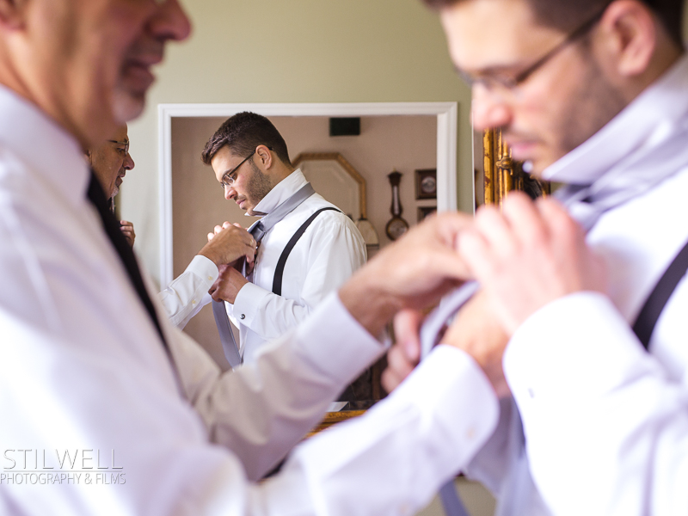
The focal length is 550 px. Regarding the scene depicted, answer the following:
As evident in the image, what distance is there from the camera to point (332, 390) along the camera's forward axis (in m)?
0.78

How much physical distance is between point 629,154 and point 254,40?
161 cm

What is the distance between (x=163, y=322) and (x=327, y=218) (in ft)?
3.68

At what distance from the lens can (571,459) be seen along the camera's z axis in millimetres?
446

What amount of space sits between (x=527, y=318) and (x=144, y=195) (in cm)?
161

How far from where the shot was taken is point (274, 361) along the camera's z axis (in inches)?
30.4

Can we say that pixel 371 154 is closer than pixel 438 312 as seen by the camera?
No

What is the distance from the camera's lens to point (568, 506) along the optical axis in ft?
1.50

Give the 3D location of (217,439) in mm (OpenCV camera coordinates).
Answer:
(-170, 243, 742)

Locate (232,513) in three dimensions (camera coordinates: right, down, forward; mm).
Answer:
(-89, 204, 442)

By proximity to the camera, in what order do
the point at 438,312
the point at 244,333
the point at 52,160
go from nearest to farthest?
the point at 52,160, the point at 438,312, the point at 244,333

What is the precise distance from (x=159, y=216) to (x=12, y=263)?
1.49 m

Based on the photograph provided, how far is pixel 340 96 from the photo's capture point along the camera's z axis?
1.92 meters

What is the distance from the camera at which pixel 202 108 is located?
6.07 feet

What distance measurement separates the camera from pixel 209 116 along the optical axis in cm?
185

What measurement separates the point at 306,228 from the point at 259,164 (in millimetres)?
257

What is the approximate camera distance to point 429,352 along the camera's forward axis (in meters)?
0.63

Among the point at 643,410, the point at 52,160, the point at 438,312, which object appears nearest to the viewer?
the point at 643,410

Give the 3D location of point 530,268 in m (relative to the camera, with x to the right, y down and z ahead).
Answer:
(0.16, 0.01, 0.46)

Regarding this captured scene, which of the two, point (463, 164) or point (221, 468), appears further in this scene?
point (463, 164)

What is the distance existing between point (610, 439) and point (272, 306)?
53.4 inches

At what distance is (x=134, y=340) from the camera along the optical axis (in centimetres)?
47
